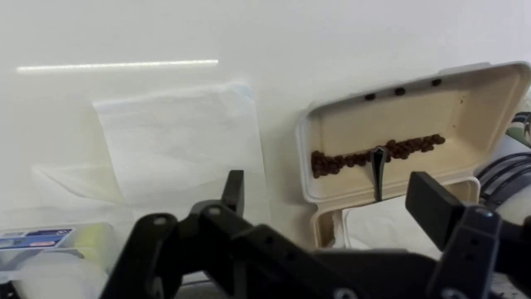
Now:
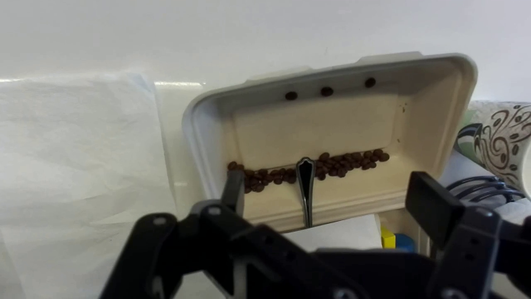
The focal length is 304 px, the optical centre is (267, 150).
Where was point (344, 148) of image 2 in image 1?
[408, 136]
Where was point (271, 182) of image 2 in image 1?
[345, 166]
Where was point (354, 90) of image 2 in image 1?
[423, 88]
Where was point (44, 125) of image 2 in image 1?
[167, 129]
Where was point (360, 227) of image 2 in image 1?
hidden
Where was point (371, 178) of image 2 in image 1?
[430, 159]
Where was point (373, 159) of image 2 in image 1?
[431, 143]
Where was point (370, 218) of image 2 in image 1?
hidden
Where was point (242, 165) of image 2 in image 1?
[323, 153]
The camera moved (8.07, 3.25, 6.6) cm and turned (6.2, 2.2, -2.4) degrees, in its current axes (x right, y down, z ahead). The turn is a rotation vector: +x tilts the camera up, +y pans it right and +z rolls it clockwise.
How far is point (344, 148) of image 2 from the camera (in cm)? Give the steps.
Match in image 1: (408, 136)
Lens distortion: small
Without the rotation = (408, 136) rotated by (-6.2, -2.2, 2.4) degrees = (394, 174)
Parallax in x = 394 - 344 = 50 px
Pixels from centre = 394 - 267 = 127 px
Depth = (focal length * move right - pixels from centre * move ahead) / parallax = (304 * 8.07 - 127 * 6.6) / 50 = (2453.28 - 838.2) / 50 = 1615.08 / 50 = 32.3 cm
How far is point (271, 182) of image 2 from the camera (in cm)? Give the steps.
Match in image 1: (345, 166)
Lens distortion: small
Without the rotation = (345, 166) rotated by (-6.2, -2.2, 2.4) degrees = (332, 202)
Parallax in x = 332 - 271 = 61 px
Pixels from centre = 332 - 267 = 65 px
Depth = (focal length * move right - pixels from centre * move ahead) / parallax = (304 * 8.07 - 65 * 6.6) / 61 = (2453.28 - 429) / 61 = 2024.28 / 61 = 33.2 cm
